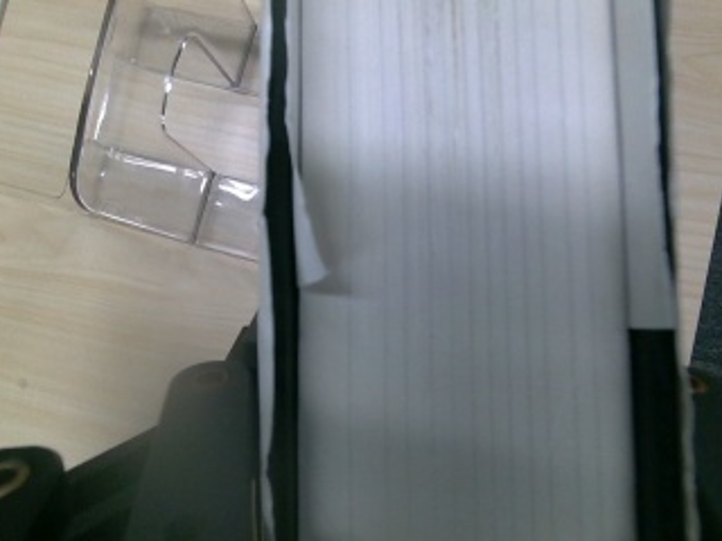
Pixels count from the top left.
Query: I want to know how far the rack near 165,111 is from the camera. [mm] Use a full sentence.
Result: In camera coordinates, the rack near 165,111 has a depth of 313 millimetres.
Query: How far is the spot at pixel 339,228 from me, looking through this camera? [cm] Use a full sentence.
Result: The depth of the spot at pixel 339,228 is 6.4 centimetres.
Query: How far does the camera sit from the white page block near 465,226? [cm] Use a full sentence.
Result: In camera coordinates, the white page block near 465,226 has a depth of 6.3 centimetres.
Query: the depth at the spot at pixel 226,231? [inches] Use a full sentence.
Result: The spot at pixel 226,231 lies at roughly 12.1 inches from the camera.
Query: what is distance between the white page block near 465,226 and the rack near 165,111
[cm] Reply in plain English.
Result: Straight-line distance, the white page block near 465,226 to the rack near 165,111: 30.2 centimetres.
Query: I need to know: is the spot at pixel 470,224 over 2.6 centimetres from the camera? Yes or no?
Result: Yes
